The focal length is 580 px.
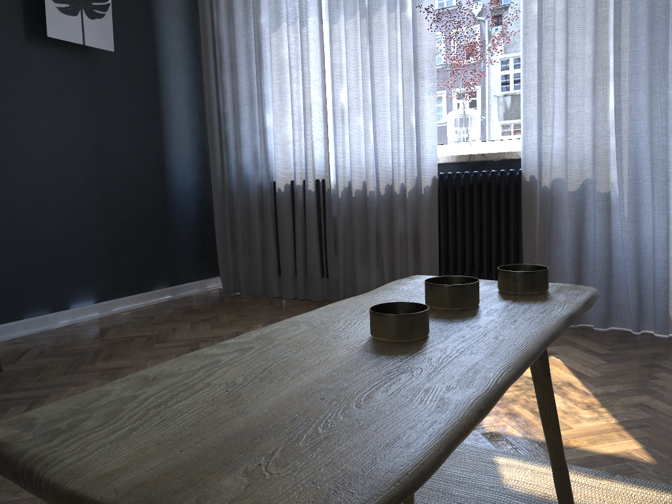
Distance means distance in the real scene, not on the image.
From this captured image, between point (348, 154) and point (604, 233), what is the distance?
1.43 meters

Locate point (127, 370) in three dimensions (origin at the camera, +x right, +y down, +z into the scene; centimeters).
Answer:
(-84, 44, 235)

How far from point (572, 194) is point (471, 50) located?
2.97 ft

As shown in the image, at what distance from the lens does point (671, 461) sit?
143cm

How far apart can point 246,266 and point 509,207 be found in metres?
1.79

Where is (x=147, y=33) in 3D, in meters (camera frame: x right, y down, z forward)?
(-1.18, -1.43, 3.65)

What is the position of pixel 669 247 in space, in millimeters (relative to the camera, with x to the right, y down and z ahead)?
(1417, -61, 2476)

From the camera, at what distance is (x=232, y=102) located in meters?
3.70

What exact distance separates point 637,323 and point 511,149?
45.1 inches

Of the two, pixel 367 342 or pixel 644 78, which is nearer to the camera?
pixel 367 342

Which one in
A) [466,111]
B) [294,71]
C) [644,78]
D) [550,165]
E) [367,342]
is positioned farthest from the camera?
[294,71]

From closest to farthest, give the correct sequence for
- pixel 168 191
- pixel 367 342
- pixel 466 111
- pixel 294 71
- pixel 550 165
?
pixel 367 342 → pixel 550 165 → pixel 466 111 → pixel 294 71 → pixel 168 191

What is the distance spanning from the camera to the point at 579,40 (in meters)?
2.57

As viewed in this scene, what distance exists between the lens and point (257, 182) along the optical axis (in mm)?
3710

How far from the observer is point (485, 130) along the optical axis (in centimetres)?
327

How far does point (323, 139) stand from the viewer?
341 centimetres

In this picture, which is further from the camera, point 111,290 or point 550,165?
point 111,290

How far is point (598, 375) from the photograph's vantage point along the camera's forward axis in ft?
6.76

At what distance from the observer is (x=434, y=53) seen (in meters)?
2.98

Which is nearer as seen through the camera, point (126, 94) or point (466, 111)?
point (466, 111)

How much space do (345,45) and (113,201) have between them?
1637 mm

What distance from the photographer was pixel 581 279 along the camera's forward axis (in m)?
2.71

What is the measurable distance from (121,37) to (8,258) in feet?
4.85
